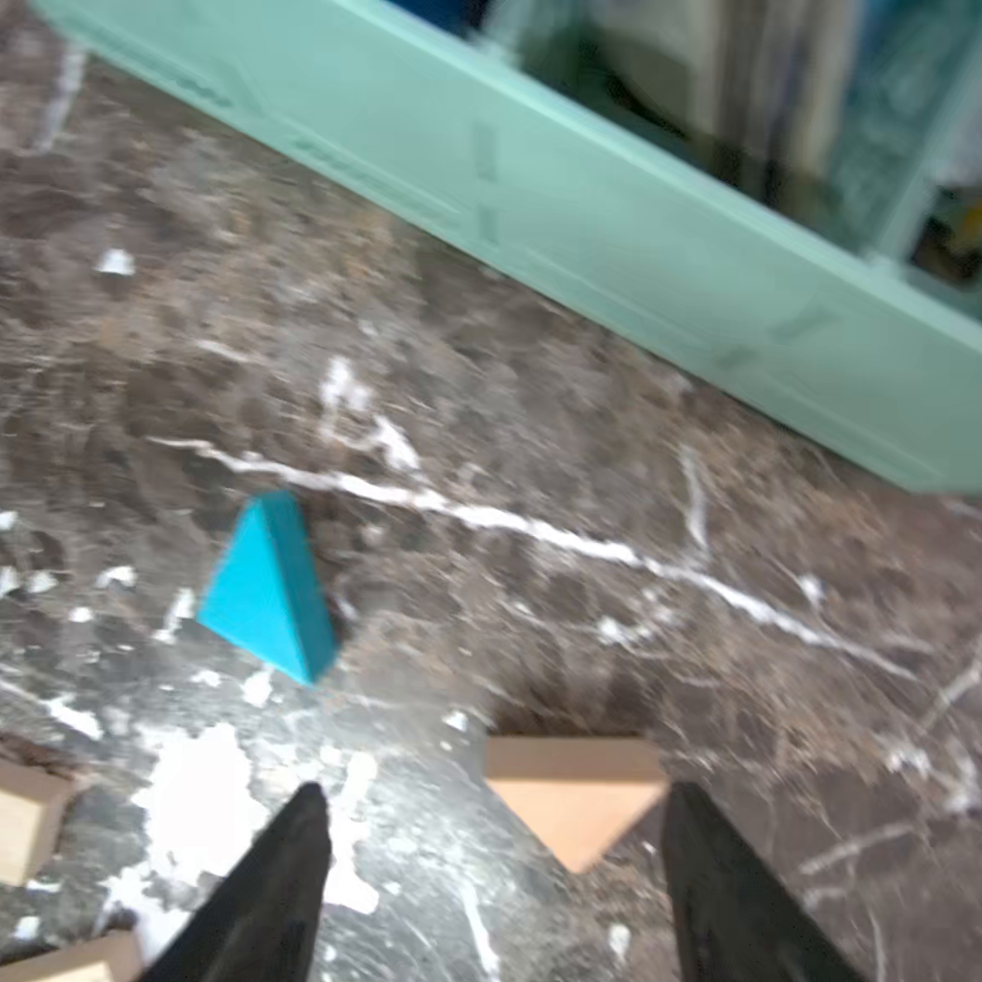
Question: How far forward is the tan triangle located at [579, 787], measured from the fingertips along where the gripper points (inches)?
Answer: 2.1 in

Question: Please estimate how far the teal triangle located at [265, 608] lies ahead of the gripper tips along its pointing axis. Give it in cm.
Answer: 7.2 cm

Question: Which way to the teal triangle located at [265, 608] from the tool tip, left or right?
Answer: left

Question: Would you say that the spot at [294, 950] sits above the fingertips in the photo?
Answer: no

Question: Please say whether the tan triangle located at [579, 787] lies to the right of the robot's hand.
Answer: yes

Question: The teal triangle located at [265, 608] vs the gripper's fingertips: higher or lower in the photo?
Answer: higher

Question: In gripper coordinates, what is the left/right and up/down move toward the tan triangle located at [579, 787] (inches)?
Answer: right 1.0 in / down 2.5 in

